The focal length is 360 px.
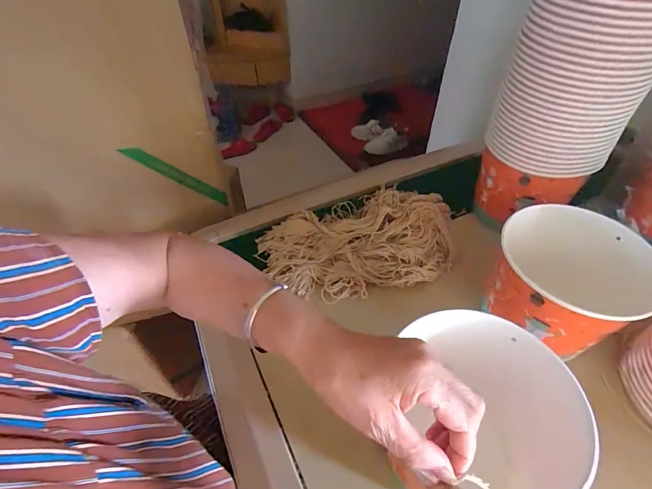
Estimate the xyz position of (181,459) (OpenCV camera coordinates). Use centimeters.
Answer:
(-13.4, 20.0, 33.3)

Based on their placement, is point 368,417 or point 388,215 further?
point 388,215

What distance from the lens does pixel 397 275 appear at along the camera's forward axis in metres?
0.514

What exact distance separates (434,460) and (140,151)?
0.584 meters

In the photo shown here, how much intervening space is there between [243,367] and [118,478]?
7.40 inches

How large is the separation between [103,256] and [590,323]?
0.464 metres

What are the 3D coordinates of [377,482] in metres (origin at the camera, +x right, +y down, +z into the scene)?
(0.052, 0.241, 0.364)

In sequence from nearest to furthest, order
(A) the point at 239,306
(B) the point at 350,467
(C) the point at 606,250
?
(A) the point at 239,306 < (B) the point at 350,467 < (C) the point at 606,250

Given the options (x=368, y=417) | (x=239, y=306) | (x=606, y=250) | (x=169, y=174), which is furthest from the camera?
(x=169, y=174)

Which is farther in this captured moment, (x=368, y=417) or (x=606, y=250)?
(x=606, y=250)

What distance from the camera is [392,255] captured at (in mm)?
528

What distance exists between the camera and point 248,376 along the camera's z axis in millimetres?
430

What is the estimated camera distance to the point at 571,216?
1.440 ft

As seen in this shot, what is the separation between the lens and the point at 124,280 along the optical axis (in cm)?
31.8

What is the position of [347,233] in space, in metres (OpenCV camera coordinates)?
(0.033, -0.017, 0.545)

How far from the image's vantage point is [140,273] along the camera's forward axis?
0.329 meters

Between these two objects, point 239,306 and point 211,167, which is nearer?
point 239,306

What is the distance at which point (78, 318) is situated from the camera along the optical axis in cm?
26.8

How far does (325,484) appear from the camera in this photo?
14.56 inches

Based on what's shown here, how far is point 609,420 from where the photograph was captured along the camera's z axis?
397mm

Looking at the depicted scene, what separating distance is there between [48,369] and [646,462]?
55.8cm

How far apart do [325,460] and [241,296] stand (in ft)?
0.709

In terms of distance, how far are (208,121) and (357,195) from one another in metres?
0.307
